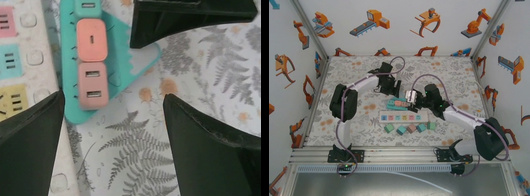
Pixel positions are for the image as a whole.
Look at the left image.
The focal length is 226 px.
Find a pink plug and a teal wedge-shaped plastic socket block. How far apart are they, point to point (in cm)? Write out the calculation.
Pink plug: at (91, 83), depth ~ 20.4 cm
Teal wedge-shaped plastic socket block: at (141, 55), depth ~ 26.3 cm
Difference across the image ~ 5.9 cm
Depth difference = 26.3 - 20.4 = 5.9 cm
Distance = sqrt(difference across the image**2 + depth difference**2) = sqrt(5.9**2 + 5.9**2) = 8.3 cm
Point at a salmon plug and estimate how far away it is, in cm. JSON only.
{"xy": [91, 41], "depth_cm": 21.1}
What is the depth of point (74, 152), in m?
0.254
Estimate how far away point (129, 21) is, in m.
0.325
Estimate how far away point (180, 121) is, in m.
0.110
